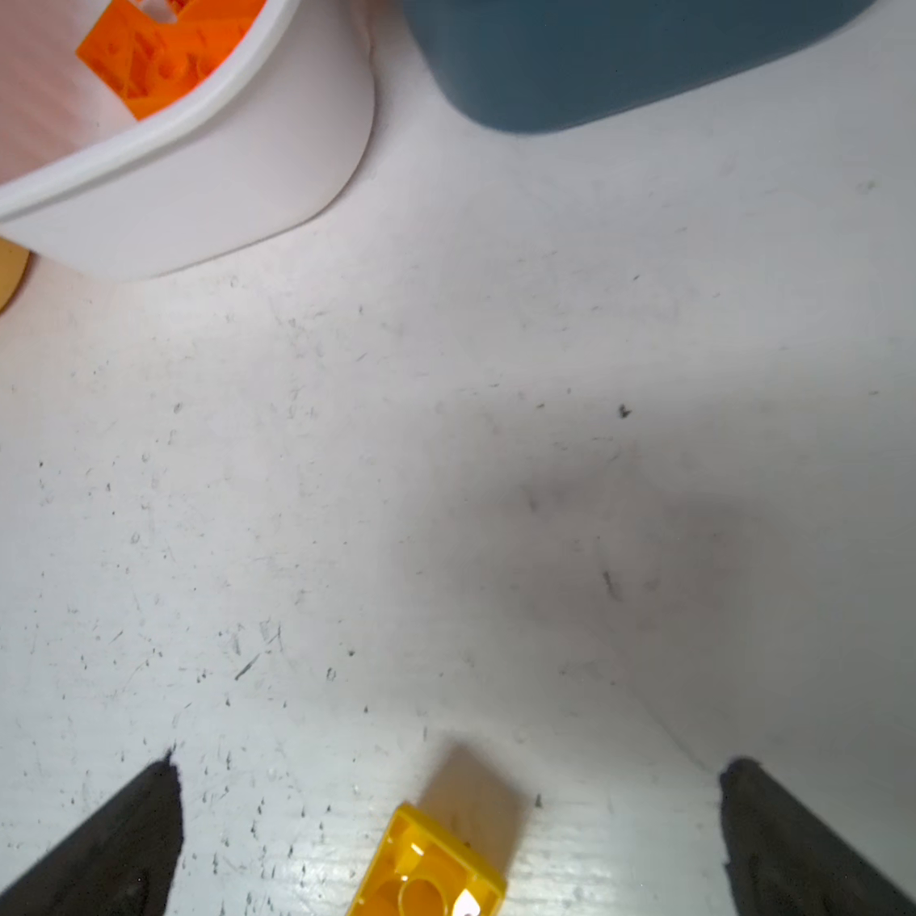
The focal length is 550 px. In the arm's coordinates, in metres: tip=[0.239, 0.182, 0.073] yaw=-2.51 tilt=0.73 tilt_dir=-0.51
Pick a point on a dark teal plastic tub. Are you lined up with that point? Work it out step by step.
Dark teal plastic tub: pixel (538, 65)
Where the gripper would land, going straight down: (525, 709)
Error right in the image ≈ 0.016 m
Error up in the image ≈ 0.158 m
Image right, in the arm's axes = (cos(yaw), sin(yaw)) = (cos(-2.51), sin(-2.51)) = (-0.807, -0.590)
Image up, in the arm's axes = (-sin(yaw), cos(yaw)) = (0.590, -0.807)
Move = error right * image right + error up * image up = 0.016 * (-0.807, -0.590) + 0.158 * (0.590, -0.807) = (0.080, -0.137) m
New position = tip + move = (0.239, 0.182) + (0.080, -0.137) = (0.319, 0.045) m
Length of the move = sqrt(0.080^2 + (-0.137)^2) = 0.159 m
Lined up (within 0.02 m)? 0.159 >= 0.02, so no
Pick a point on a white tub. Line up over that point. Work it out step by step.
White tub: pixel (15, 149)
Where the gripper would land, going straight down: (525, 709)
Error right in the image ≈ -0.191 m
Error up in the image ≈ 0.192 m
Image right, in the arm's axes = (cos(yaw), sin(yaw)) = (cos(-2.51), sin(-2.51)) = (-0.807, -0.590)
Image up, in the arm's axes = (-sin(yaw), cos(yaw)) = (0.590, -0.807)
Move = error right * image right + error up * image up = -0.191 * (-0.807, -0.590) + 0.192 * (0.590, -0.807) = (0.267, -0.042) m
New position = tip + move = (0.239, 0.182) + (0.267, -0.042) = (0.506, 0.140) m
Length of the move = sqrt(0.267^2 + (-0.042)^2) = 0.270 m
Lined up already (within 0.02 m)? 0.270 >= 0.02, so no
